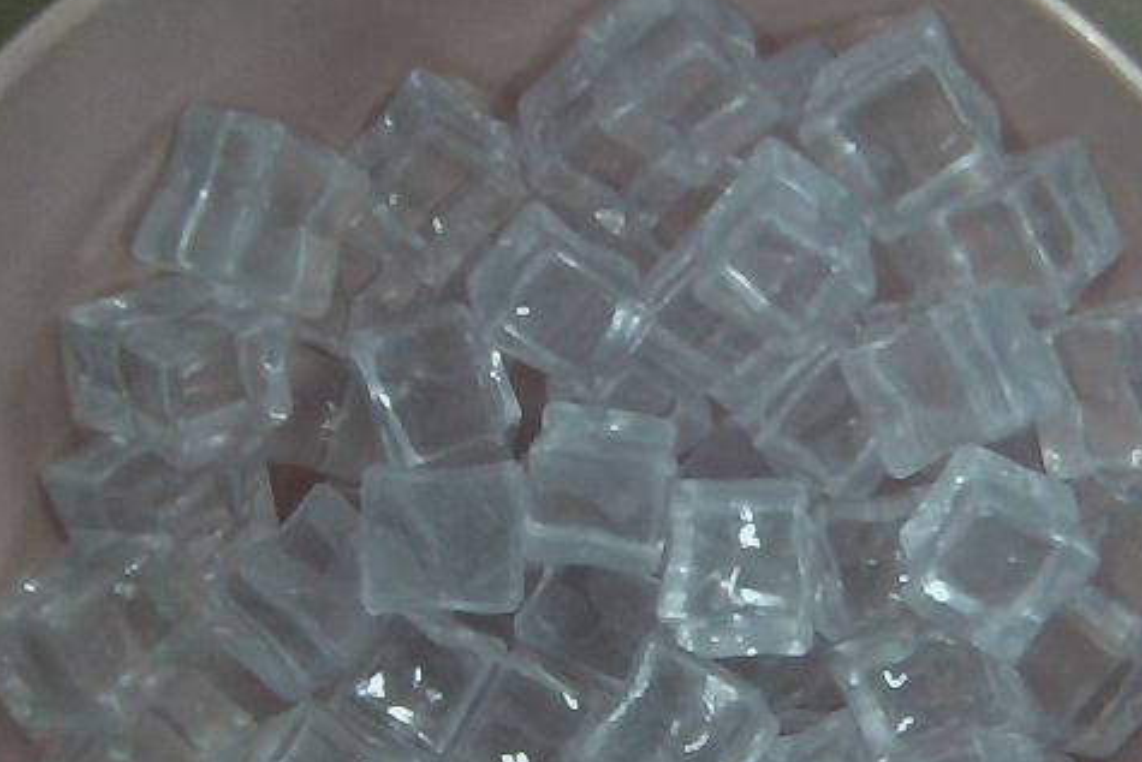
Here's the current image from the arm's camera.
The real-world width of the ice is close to 0.023 metres.
